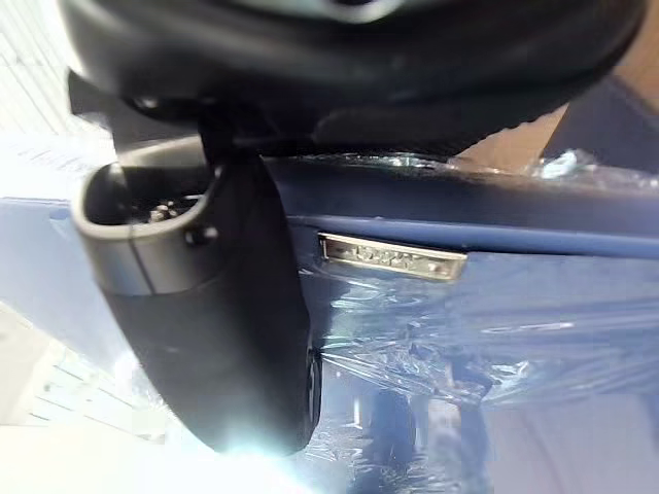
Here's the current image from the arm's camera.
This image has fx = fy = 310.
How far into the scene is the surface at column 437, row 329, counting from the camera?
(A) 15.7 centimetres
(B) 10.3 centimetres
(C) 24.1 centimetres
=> (B) 10.3 centimetres
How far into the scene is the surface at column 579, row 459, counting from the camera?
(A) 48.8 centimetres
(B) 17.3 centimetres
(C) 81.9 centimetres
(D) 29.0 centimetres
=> (B) 17.3 centimetres
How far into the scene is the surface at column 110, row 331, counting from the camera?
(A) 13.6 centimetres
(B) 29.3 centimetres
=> (A) 13.6 centimetres
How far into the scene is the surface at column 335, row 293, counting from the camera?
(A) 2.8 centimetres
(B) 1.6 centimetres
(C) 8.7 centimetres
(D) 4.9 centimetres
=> (C) 8.7 centimetres
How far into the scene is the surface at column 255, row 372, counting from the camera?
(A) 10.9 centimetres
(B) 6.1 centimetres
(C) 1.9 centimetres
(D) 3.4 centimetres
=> (B) 6.1 centimetres
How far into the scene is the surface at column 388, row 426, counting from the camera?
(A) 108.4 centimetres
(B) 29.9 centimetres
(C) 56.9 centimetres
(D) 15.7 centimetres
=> (D) 15.7 centimetres
